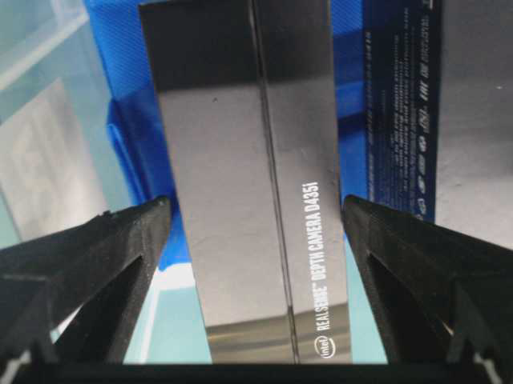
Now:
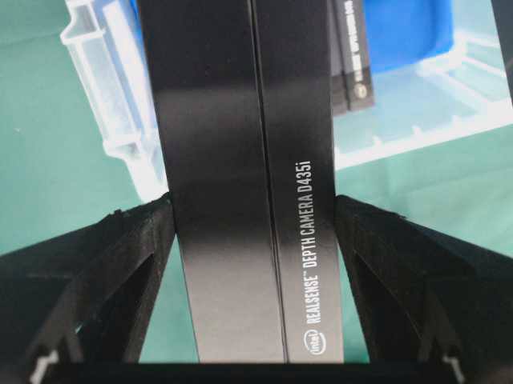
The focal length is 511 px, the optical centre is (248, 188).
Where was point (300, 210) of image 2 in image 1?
moved
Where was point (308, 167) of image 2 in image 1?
moved
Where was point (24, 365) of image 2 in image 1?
on the gripper
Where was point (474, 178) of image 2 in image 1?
out of view
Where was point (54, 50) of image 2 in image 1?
out of view
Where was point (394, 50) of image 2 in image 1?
out of view
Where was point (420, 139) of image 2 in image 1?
out of view
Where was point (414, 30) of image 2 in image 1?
out of view
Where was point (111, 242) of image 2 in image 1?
on the gripper
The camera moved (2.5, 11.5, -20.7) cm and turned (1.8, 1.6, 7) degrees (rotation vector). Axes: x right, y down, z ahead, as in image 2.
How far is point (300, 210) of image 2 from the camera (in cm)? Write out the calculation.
Same point in image 1: it moved, so can't triangulate
Estimated depth ≈ 16.3 cm
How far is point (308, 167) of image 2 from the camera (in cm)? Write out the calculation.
Same point in image 1: it moved, so can't triangulate
Estimated depth ≈ 15.8 cm
